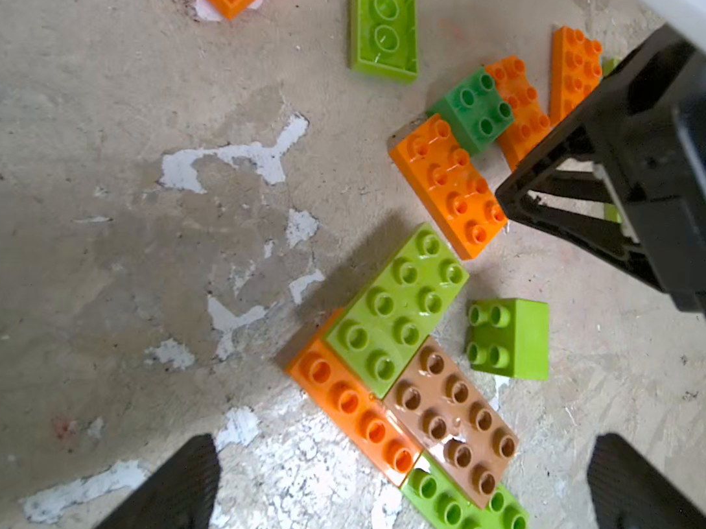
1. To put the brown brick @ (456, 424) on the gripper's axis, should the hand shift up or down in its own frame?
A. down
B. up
A
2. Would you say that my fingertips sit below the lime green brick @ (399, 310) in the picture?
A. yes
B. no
A
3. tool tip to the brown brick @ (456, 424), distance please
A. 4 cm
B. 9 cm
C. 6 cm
B
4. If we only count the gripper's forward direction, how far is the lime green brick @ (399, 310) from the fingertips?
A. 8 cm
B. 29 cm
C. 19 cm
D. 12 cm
A
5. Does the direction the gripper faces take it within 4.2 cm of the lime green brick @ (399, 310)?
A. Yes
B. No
A
